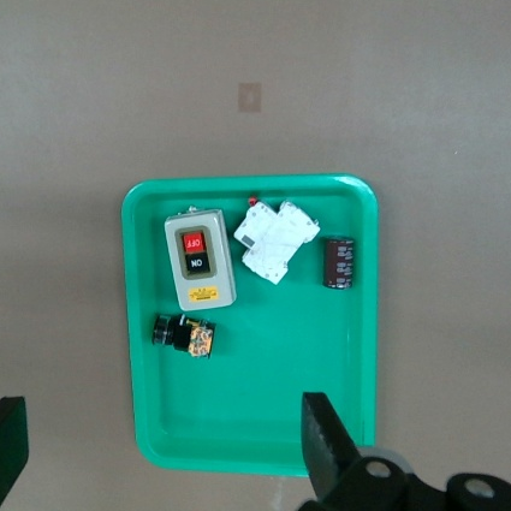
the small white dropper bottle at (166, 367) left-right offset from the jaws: no small white dropper bottle visible
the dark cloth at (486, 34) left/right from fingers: no dark cloth in this image
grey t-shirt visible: no
